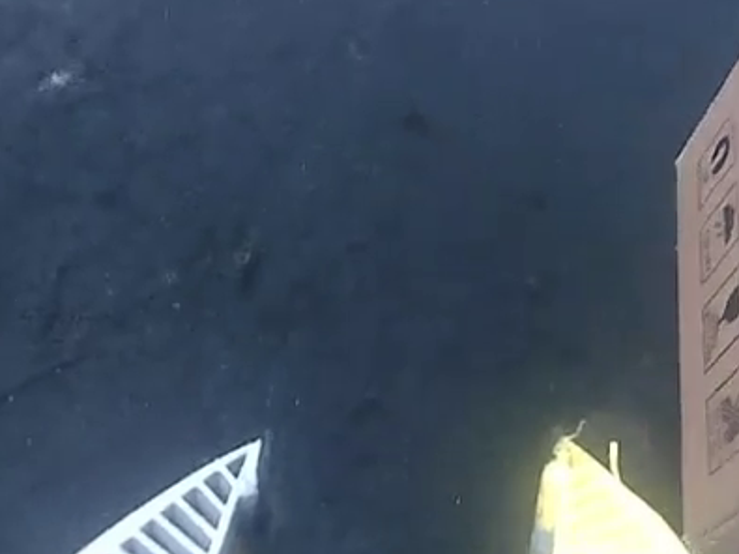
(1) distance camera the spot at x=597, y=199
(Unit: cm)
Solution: 31.3 cm
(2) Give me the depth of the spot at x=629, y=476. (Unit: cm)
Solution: 24.1 cm
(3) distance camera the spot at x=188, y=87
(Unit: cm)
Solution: 31.9 cm
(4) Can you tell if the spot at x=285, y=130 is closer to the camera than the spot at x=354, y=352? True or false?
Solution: false
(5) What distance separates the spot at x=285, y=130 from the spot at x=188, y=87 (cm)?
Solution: 4.1 cm
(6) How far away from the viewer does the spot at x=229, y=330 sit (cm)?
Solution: 25.4 cm
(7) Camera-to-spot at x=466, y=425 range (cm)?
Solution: 24.4 cm
